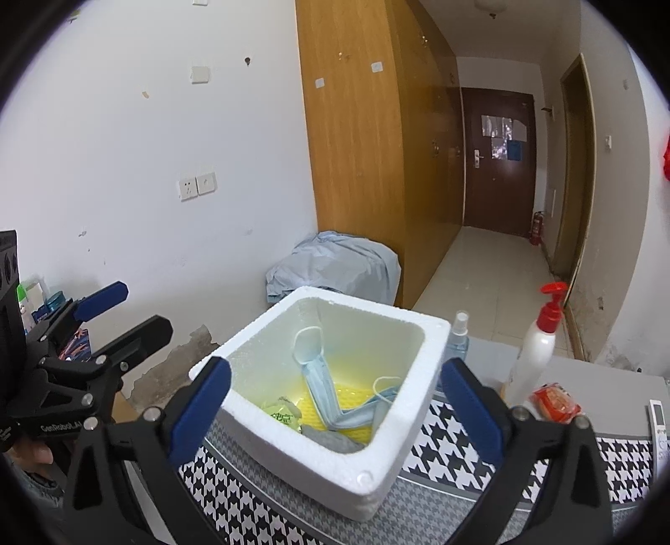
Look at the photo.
What is the depth value of the grey cloth at (331, 440)? Spell it out. Twenty-four centimetres
The foam box at (413, 336) nearer to the lens than the point at (478, 292)? (yes/no) Yes
For the log: distance between the green wrapper at (283, 413) and the worktop at (444, 453)? Spell it out. Twenty centimetres
What's the depth to the lotion bottle at (534, 361)? Spell it out. Twenty centimetres
Next, the distance between the lotion bottle at (534, 361) and the spray bottle at (457, 340). Spell it out. Eleven centimetres
what's the real distance the grey cloth at (331, 440) to the blue mask at (323, 380)
Spell it out. Seven centimetres
Let me know the depth of the worktop at (444, 453). Spell it out. Twenty-four centimetres
What's the camera's distance to the spray bottle at (457, 340)? Spell it out. Twenty-nine centimetres
